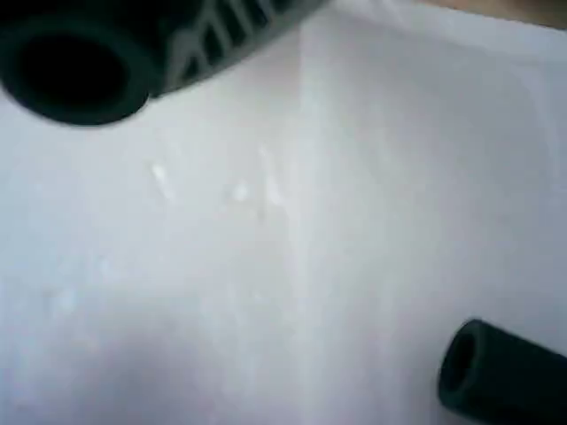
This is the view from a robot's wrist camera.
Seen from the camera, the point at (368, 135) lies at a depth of eighteen centimetres.
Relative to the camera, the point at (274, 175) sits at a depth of nineteen centimetres.
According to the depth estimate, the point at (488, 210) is nineteen centimetres from the camera.
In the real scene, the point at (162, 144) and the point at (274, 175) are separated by five centimetres, point to point.
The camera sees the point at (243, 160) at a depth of nineteen centimetres.
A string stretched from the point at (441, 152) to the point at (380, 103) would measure four centimetres.
